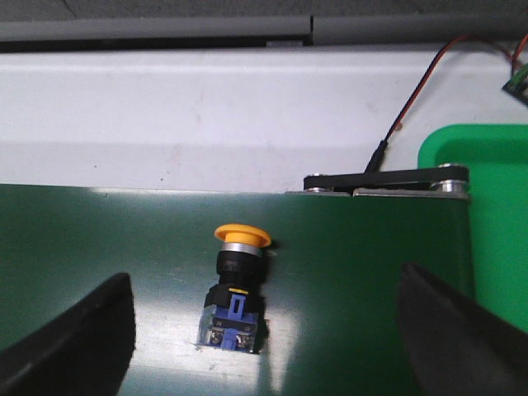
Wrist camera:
How far is the green tray at x=493, y=150 from me, looking through this camera?
34.1cm
In this image, is the small circuit board at x=516, y=87 less than 26cm from the tips of the fingers? (Y/N)
N
Please report the left/right offset of the green tray at x=493, y=150 from the gripper.
right by 18.8cm
